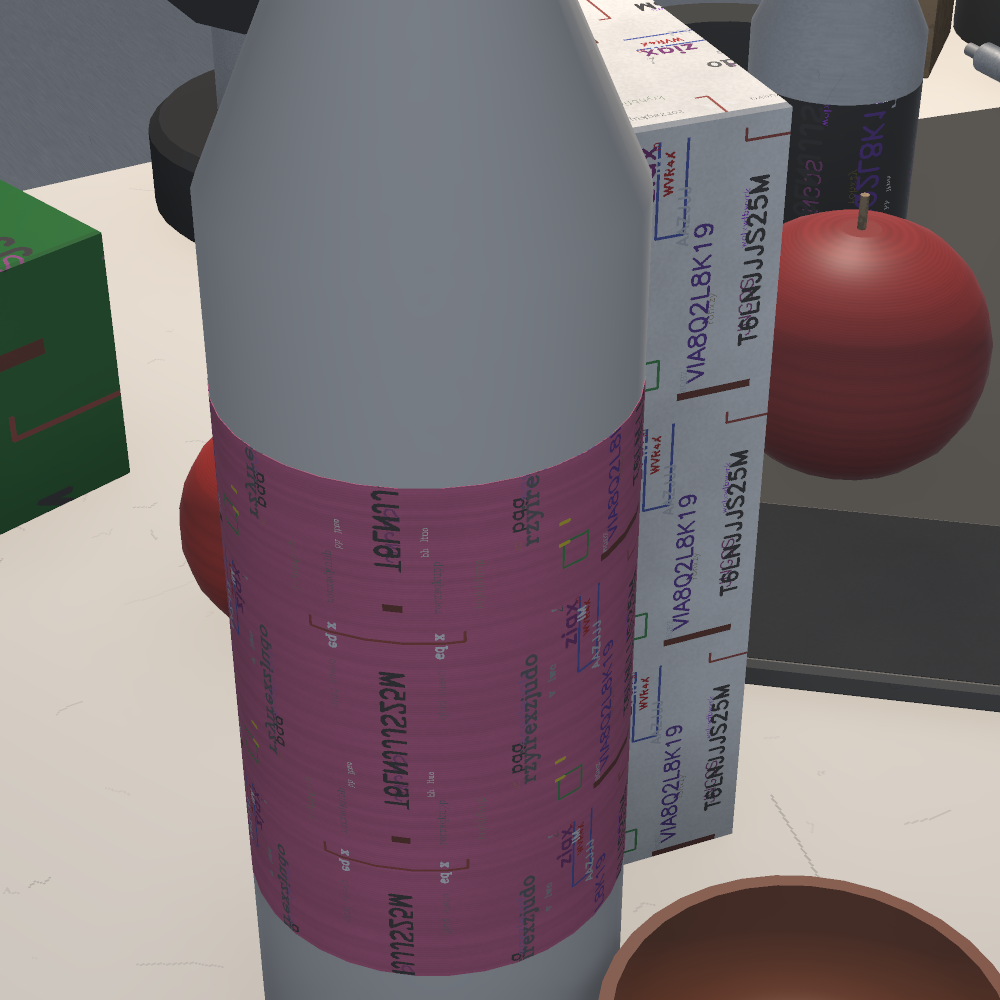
Input: How far off is the plug located at (985,59) from whoever took this picture in cm? Tell me briefly.
Output: Depth: 84.6 centimeters.
Input: Figure out the depth difference between the spot at (426,874) and the closer spot at (559,135)
In cm, please. Answer in a sentence.
Output: My estimate is 6.2 centimeters.
Input: I want to know how far the spot at (559,135) is from the plug located at (985,59). In cm, please. Answer in a sentence.
Output: They're about 58.2 centimeters apart.
Input: Which is farther away in this picture, the spot at (996,539) or the spot at (152,97)? Answer in a sentence.
Output: The more distant is the spot at (152,97).
Input: What's the z-distance of the spot at (194,204) from the camera in cm? Tell me briefly.
Output: About 32.9 centimeters.
Input: Please determine how far apart the spot at (194,204) and the spot at (632,754) are. In cm, please. Tell me briefly.
Output: About 17.7 centimeters, straight-line.
Input: Find out if the spot at (632,754) is farther than 20 centimeters from the camera
Yes or no?
Output: Yes.
